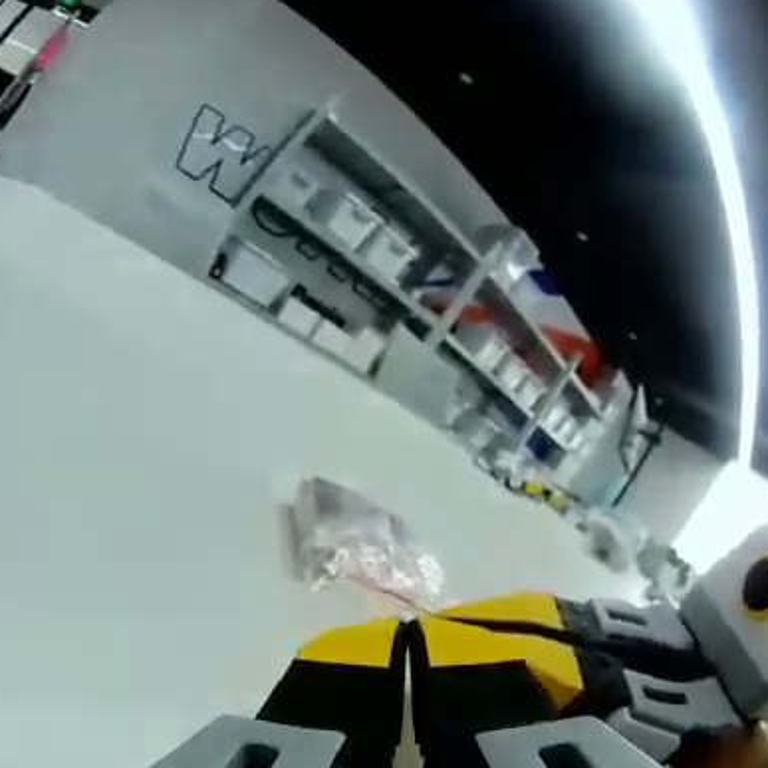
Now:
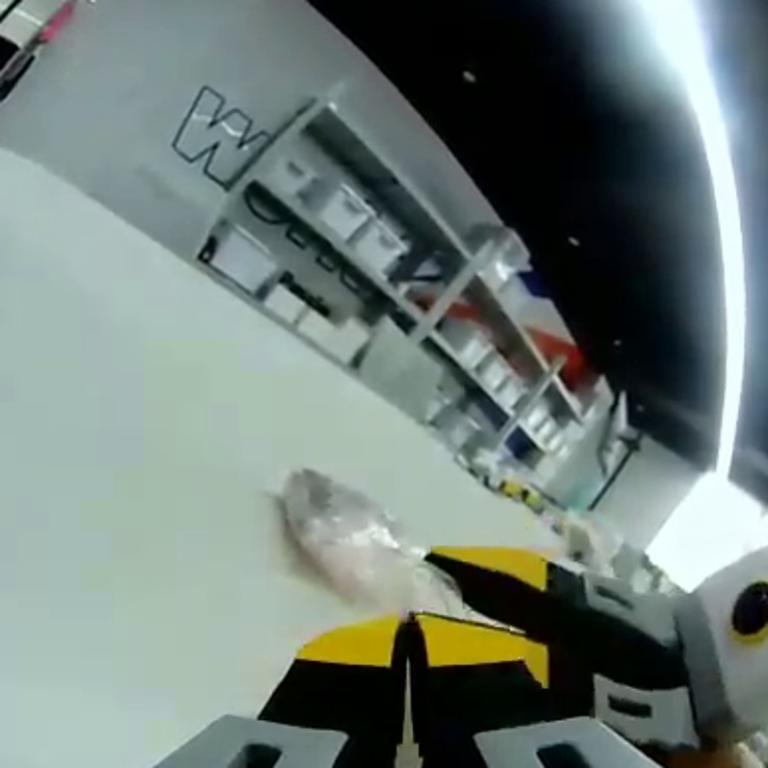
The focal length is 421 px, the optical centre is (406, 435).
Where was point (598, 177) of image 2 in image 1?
[602, 171]
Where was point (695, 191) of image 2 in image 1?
[699, 179]
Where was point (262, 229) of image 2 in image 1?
[272, 243]
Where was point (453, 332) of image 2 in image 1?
[468, 335]
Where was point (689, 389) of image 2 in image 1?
[706, 380]
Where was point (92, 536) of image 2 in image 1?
[107, 550]
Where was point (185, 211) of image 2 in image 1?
[193, 229]
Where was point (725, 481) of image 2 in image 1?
[747, 470]
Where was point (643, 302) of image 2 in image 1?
[656, 294]
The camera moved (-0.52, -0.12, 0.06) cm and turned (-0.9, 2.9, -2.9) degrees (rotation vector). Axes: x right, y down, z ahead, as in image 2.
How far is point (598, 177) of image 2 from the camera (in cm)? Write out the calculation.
Same point in image 1: (602, 171)
Lens distortion: too large to triangulate
Estimated depth: about 269.1 cm
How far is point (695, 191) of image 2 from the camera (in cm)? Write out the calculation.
Same point in image 1: (699, 179)
Lens distortion: too large to triangulate
Estimated depth: about 213.8 cm
